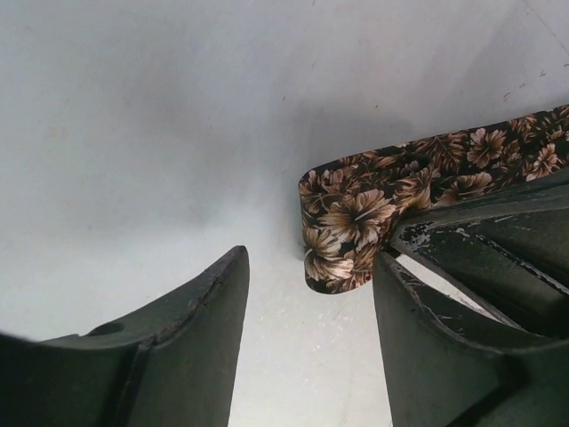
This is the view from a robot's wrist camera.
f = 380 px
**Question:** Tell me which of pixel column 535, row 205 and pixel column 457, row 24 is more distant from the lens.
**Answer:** Pixel column 457, row 24.

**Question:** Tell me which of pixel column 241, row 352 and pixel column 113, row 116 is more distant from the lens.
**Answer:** Pixel column 241, row 352.

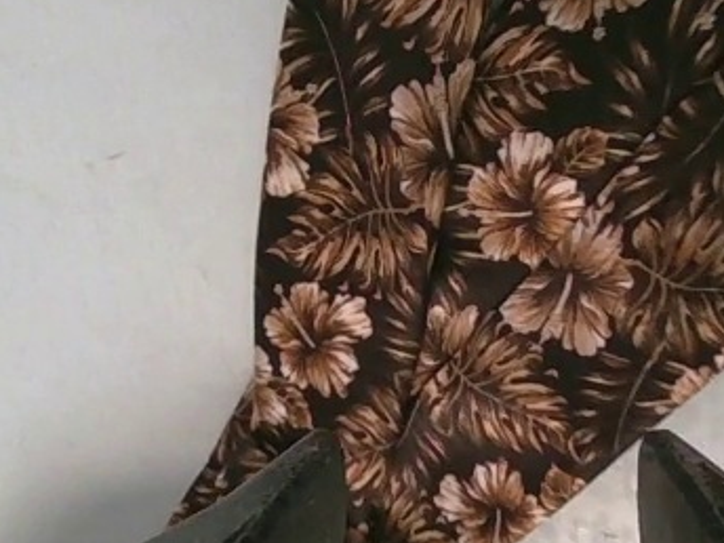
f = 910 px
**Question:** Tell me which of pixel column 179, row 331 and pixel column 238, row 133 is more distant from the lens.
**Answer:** Pixel column 179, row 331.

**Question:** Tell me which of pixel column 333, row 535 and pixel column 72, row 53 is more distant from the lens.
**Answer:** Pixel column 72, row 53.

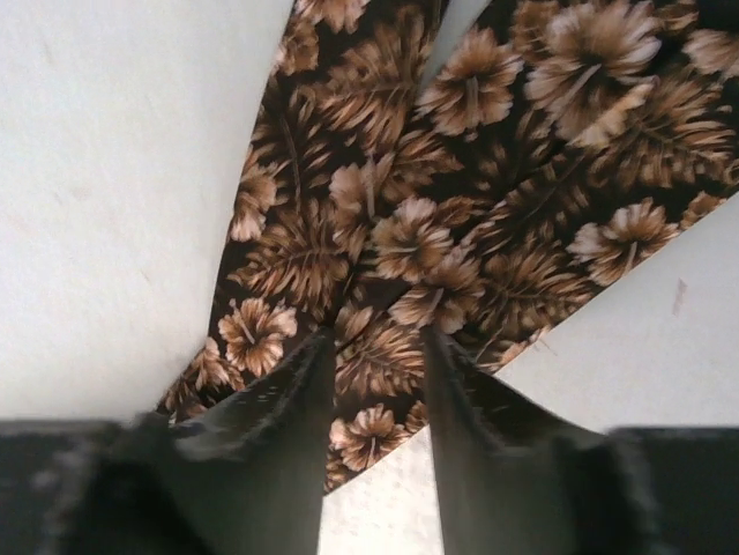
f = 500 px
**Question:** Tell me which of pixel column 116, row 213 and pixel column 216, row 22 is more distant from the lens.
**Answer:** Pixel column 116, row 213.

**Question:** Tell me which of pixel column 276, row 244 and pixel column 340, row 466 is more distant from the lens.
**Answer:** Pixel column 340, row 466.

